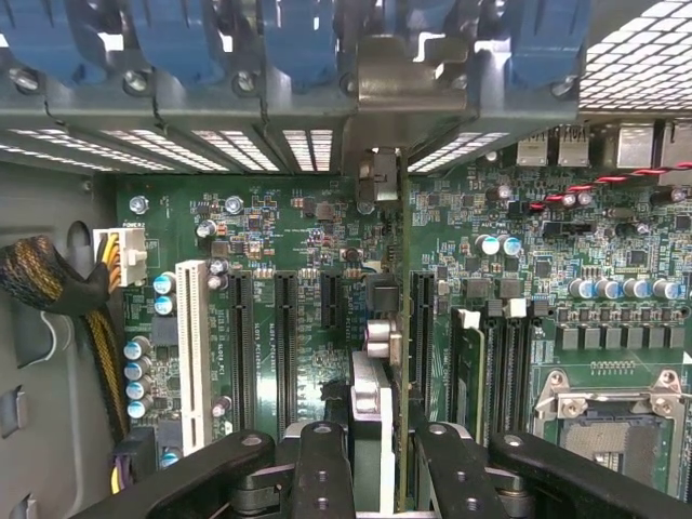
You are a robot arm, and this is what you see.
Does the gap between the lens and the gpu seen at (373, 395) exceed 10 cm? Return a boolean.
true
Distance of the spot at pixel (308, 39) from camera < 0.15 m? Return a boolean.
true
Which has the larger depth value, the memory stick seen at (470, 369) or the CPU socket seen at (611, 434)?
That would be the CPU socket.
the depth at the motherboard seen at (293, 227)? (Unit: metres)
I'd estimate 0.190 m.
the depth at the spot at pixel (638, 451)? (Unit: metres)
Around 0.206 m.
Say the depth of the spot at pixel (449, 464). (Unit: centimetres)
That's 9.0 cm.
